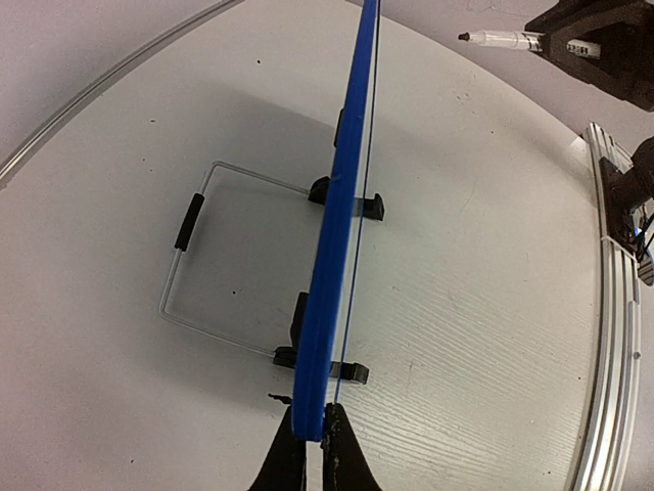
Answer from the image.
how far away is point 422,64 from the camera in this shot
Use cm. Tell me briefly.
50.8 centimetres.
How far back from the lens is point 421,103? Use cm. Tell me briefly.
It's roughly 45.4 centimetres from the lens.
Which is closer to the camera if you compare point 188,45 and point 512,430? Tell me briefly.
Closer: point 512,430
